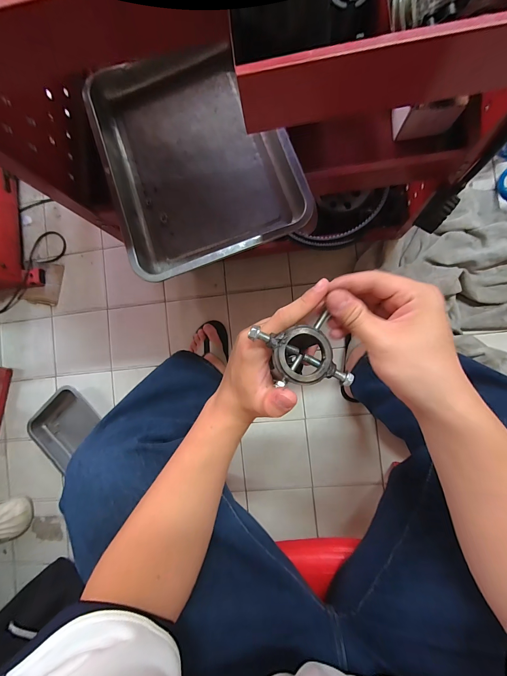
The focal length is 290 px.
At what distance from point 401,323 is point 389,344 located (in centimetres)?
1.9

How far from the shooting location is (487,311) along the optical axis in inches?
29.93

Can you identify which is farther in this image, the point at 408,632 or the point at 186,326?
the point at 186,326

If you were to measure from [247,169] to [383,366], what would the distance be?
408mm

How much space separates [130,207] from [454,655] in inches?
27.55

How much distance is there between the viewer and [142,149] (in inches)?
20.06

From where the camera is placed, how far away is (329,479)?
838 millimetres

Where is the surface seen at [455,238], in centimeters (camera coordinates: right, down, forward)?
(52.9, -26.1, 76.5)

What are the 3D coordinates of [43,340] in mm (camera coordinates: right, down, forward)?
(-683, 7, 951)

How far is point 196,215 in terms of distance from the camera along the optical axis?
490mm

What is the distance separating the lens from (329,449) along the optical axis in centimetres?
84.4

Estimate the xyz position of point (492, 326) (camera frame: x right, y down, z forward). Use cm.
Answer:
(63.6, -3.2, 77.9)

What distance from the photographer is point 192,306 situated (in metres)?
0.91

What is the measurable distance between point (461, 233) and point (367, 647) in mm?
861

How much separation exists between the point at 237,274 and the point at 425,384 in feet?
2.38

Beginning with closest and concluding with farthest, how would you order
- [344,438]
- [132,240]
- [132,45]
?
1. [132,240]
2. [132,45]
3. [344,438]

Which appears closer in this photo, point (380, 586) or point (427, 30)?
point (427, 30)

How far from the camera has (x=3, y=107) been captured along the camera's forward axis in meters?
0.38

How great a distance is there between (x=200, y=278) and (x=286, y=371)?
2.377 feet

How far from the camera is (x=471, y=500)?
0.838 ft

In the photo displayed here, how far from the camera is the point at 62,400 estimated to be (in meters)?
0.92

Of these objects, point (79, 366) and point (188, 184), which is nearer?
point (188, 184)

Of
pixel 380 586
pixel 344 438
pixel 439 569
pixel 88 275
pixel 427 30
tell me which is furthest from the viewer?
pixel 88 275
